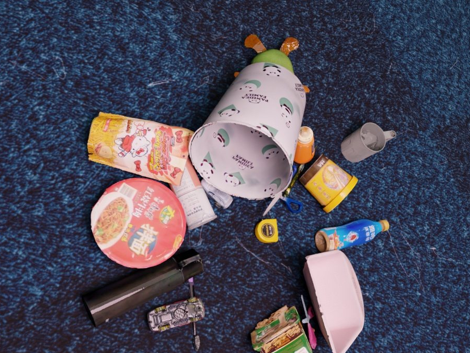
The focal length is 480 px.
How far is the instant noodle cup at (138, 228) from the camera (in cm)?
102.0
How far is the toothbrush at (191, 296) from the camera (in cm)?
104.9
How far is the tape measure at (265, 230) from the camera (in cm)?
116.7
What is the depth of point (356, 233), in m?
1.226
